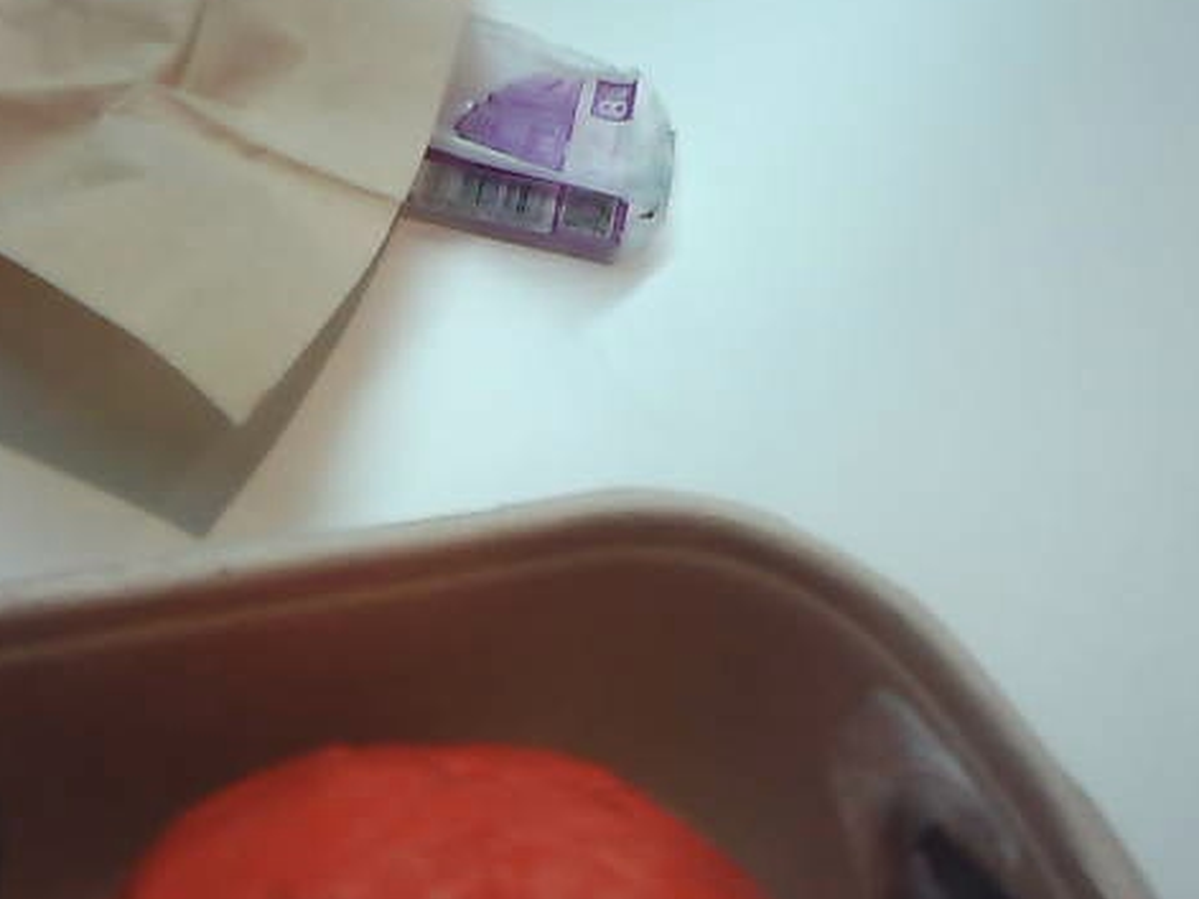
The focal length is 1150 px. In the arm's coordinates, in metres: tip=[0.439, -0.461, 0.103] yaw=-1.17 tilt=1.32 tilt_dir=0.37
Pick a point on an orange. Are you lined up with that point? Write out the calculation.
Orange: at (436, 874)
Where the gripper would land, going straight down: (420, 835)
Error right in the picture ~ 0.000 m
Error up in the picture ~ -0.007 m
Picture right, in the arm's axes = (cos(yaw), sin(yaw)) = (cos(-1.17), sin(-1.17)) = (0.390, -0.921)
Picture up, in the arm's axes = (-sin(yaw), cos(yaw)) = (0.921, 0.390)
Move = error right * picture right + error up * picture up = 0.000 * (0.390, -0.921) + (-0.007) * (0.921, 0.390) = (-0.006, -0.003) m
Target = tip + move = (0.439, -0.461) + (-0.006, -0.003) = (0.433, -0.464) m
Length of the move = sqrt((-0.006)**2 + (-0.003)**2) = 0.007 m
Lined up (within 0.02 m)? 0.007 < 0.02, so yes
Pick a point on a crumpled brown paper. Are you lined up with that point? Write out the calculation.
Crumpled brown paper: at (57, 87)
Where the gripper would land, going straight down: (420, 835)
Error right in the picture ~ -0.075 m
Error up in the picture ~ 0.140 m
Picture right, in the arm's axes = (cos(yaw), sin(yaw)) = (cos(-1.17), sin(-1.17)) = (0.390, -0.921)
Picture up, in the arm's axes = (-sin(yaw), cos(yaw)) = (0.921, 0.390)
Move = error right * picture right + error up * picture up = -0.075 * (0.390, -0.921) + 0.140 * (0.921, 0.390) = (0.100, 0.124) m
Target = tip + move = (0.439, -0.461) + (0.100, 0.124) = (0.539, -0.337) m
Length of the move = sqrt(0.100**2 + 0.124**2) = 0.159 m
Lined up (within 0.02 m)? 0.159 >= 0.02, so no
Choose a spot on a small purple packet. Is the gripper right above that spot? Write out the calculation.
Small purple packet: at (543, 161)
Where the gripper would land, going straight down: (420, 835)
Error right in the picture ~ 0.015 m
Error up in the picture ~ 0.168 m
Picture right, in the arm's axes = (cos(yaw), sin(yaw)) = (cos(-1.17), sin(-1.17)) = (0.390, -0.921)
Picture up, in the arm's axes = (-sin(yaw), cos(yaw)) = (0.921, 0.390)
Move = error right * picture right + error up * picture up = 0.015 * (0.390, -0.921) + 0.168 * (0.921, 0.390) = (0.161, 0.052) m
Target = tip + move = (0.439, -0.461) + (0.161, 0.052) = (0.600, -0.409) m
Length of the move = sqrt(0.161**2 + 0.052**2) = 0.169 m
Lined up (within 0.02 m)? 0.169 >= 0.02, so no
